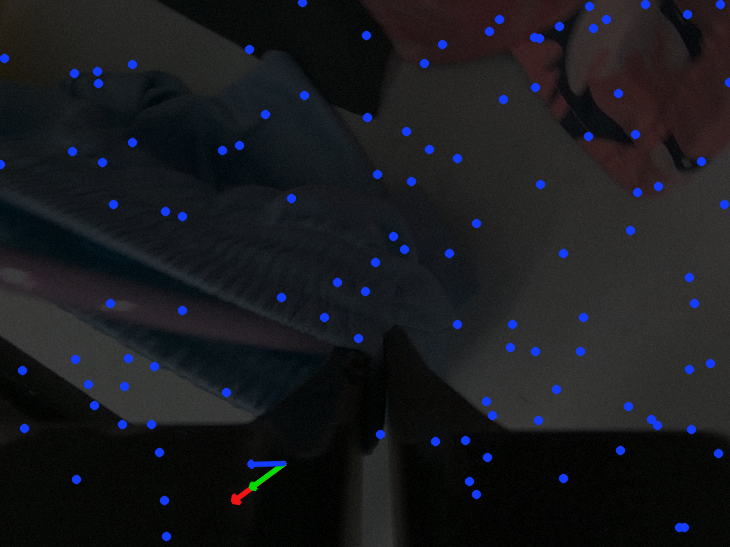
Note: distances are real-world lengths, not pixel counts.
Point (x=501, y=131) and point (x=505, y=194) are 40 millimetres apart.
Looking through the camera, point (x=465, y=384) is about 332 millimetres away.
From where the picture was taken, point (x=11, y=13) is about 406 millimetres away.
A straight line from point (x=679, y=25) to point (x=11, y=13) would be 464 millimetres long.
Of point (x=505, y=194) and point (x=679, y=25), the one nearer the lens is point (x=679, y=25).
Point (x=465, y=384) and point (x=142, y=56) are 329 millimetres apart.
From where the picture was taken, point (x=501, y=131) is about 323 millimetres away.
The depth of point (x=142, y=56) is 381 millimetres.
